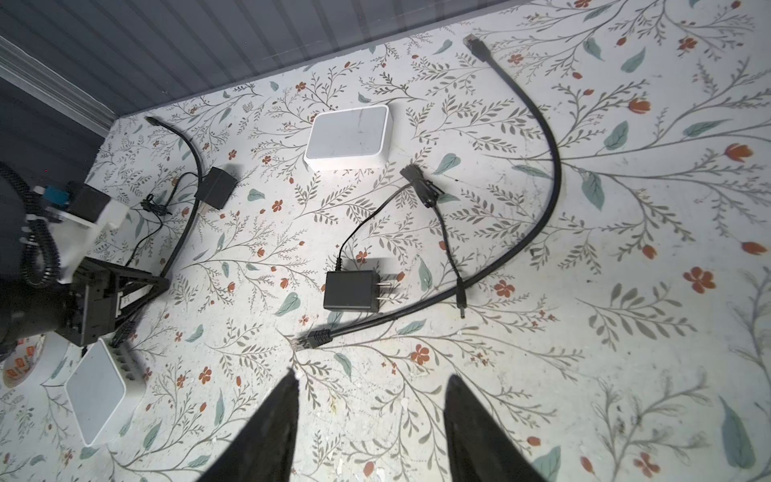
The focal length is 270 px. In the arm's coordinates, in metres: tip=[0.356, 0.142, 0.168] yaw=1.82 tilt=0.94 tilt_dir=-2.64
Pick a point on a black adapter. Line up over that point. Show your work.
Black adapter: at (351, 292)
Going straight down, the gripper lands at: (429, 376)
Offset right in the picture ≈ -0.061 m
Offset up in the picture ≈ 0.067 m
Picture right, in the arm's axes = (cos(yaw), sin(yaw)) = (cos(1.82), sin(1.82)) = (-0.247, 0.969)
Picture up, in the arm's axes = (-sin(yaw), cos(yaw)) = (-0.969, -0.247)
Move = offset right * picture right + offset up * picture up = -0.061 * (-0.247, 0.969) + 0.067 * (-0.969, -0.247) = (-0.050, -0.076) m
Goal = tip + move = (0.356, 0.142) + (-0.050, -0.076) = (0.306, 0.066) m
Length of the move = sqrt((-0.050)^2 + (-0.076)^2) = 0.091 m
Lined up before the move (within 0.02 m)? 0.091 >= 0.02, so no
